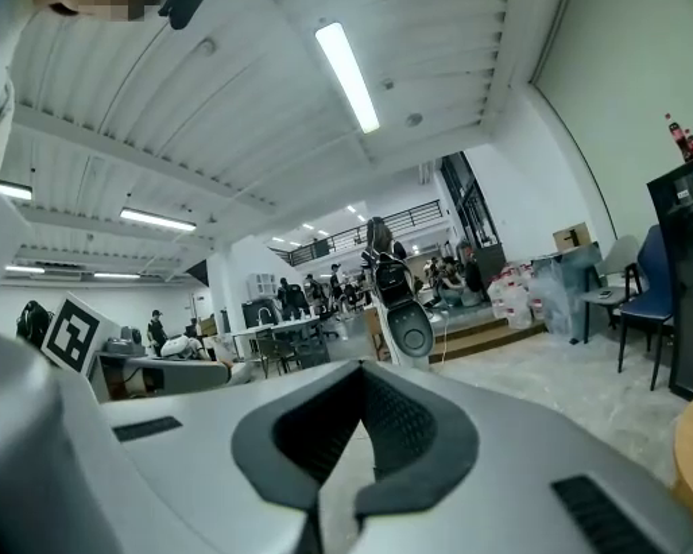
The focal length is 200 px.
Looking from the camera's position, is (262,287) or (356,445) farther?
(262,287)

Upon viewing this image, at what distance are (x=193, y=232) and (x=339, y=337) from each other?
3.428 metres

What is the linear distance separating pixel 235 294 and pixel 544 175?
5.366 metres

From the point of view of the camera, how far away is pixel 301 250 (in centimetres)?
538.4

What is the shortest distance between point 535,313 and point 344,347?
2.657 metres

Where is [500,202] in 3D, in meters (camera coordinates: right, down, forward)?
(2.549, -1.218, 2.701)

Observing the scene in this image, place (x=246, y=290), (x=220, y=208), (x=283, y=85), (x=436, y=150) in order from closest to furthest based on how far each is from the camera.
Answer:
(x=283, y=85)
(x=436, y=150)
(x=220, y=208)
(x=246, y=290)

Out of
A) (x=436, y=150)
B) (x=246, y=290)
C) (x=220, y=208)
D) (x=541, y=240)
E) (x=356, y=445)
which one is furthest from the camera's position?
(x=246, y=290)

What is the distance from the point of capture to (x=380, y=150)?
259.2 centimetres

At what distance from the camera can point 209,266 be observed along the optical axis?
4486 millimetres

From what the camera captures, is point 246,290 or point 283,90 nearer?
point 283,90

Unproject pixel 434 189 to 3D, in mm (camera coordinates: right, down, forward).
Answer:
(2448, -2451, 5061)

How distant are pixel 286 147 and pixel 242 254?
11.594 ft

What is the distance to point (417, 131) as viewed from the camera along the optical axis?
2293 millimetres

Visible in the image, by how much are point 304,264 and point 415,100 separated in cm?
427.9

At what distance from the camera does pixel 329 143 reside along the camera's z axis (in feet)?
6.894

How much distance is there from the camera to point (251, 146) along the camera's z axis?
77.64 inches

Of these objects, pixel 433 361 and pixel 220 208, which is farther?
pixel 220 208

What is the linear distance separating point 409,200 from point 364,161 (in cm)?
316.4

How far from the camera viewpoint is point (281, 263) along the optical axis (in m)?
5.477

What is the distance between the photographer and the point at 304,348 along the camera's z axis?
10.852 feet

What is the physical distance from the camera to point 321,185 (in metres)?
3.104

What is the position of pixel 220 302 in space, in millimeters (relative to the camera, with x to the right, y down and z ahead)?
(-2878, 603, 4312)
